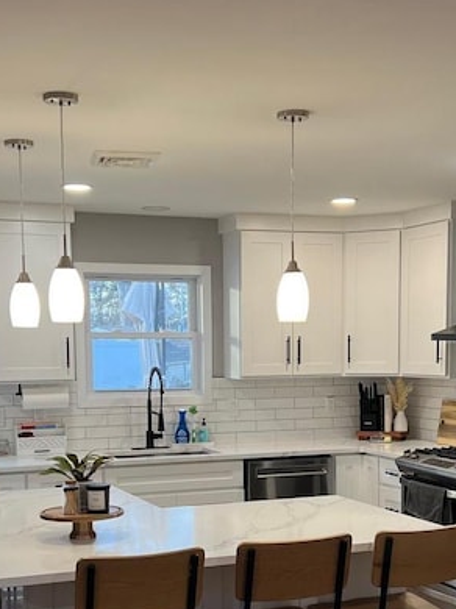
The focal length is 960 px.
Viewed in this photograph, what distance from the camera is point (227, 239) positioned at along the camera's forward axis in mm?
6551

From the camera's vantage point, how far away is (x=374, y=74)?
10.3 feet

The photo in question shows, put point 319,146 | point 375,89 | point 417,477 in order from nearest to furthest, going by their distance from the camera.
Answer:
point 375,89 < point 319,146 < point 417,477

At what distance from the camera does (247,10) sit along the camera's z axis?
256 centimetres

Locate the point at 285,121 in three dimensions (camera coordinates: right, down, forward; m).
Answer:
(0.22, -0.68, 3.74)

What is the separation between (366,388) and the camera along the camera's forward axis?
6899 millimetres

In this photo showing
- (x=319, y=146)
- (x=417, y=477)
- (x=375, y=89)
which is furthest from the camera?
(x=417, y=477)

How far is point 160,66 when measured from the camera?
3.05 m

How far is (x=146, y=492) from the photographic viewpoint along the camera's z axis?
5872mm

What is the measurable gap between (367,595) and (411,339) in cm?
269

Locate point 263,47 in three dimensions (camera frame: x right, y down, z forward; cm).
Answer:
(10, -73, 286)

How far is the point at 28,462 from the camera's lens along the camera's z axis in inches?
223

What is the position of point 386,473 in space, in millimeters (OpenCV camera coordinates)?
(999, 1067, 5960)

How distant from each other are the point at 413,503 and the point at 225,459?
1251 mm

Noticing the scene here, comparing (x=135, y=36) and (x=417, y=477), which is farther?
(x=417, y=477)

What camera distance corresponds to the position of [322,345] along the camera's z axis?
6.50 metres

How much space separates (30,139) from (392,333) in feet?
9.93

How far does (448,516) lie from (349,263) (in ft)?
6.66

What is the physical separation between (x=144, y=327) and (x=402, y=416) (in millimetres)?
1886

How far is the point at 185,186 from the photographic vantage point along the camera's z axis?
5.31 metres

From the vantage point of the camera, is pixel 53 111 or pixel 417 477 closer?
pixel 53 111

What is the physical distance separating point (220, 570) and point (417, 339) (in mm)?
2994

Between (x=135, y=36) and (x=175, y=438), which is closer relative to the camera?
(x=135, y=36)
